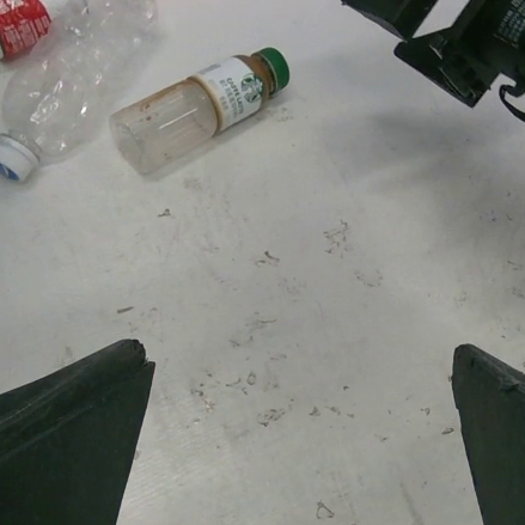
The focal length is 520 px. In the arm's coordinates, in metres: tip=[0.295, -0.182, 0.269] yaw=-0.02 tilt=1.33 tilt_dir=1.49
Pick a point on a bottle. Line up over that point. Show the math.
Bottle: pixel (168, 122)
Going straight down, the gripper lands at: (224, 462)
Error right in the image ≈ -0.072 m
Error up in the image ≈ 0.256 m
Image right, in the arm's axes = (cos(yaw), sin(yaw)) = (cos(-0.02), sin(-0.02)) = (1.000, -0.020)
Image up, in the arm's axes = (-sin(yaw), cos(yaw)) = (0.020, 1.000)
Move = error right * image right + error up * image up = -0.072 * (1.000, -0.020) + 0.256 * (0.020, 1.000) = (-0.067, 0.257) m
New position = tip + move = (0.295, -0.182) + (-0.067, 0.257) = (0.228, 0.075) m
Distance to move = sqrt((-0.067)^2 + 0.257^2) = 0.266 m
Already lined up (within 0.02 m)? 0.266 >= 0.02, so no
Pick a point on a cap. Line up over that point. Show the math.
Cap: pixel (13, 160)
Going straight down, the gripper lands at: (224, 462)
Error right in the image ≈ -0.181 m
Error up in the image ≈ 0.209 m
Image right, in the arm's axes = (cos(yaw), sin(yaw)) = (cos(-0.02), sin(-0.02)) = (1.000, -0.020)
Image up, in the arm's axes = (-sin(yaw), cos(yaw)) = (0.020, 1.000)
Move = error right * image right + error up * image up = -0.181 * (1.000, -0.020) + 0.209 * (0.020, 1.000) = (-0.177, 0.213) m
New position = tip + move = (0.295, -0.182) + (-0.177, 0.213) = (0.118, 0.031) m
Distance to move = sqrt((-0.177)^2 + 0.213^2) = 0.277 m
Already lined up (within 0.02 m)? 0.277 >= 0.02, so no
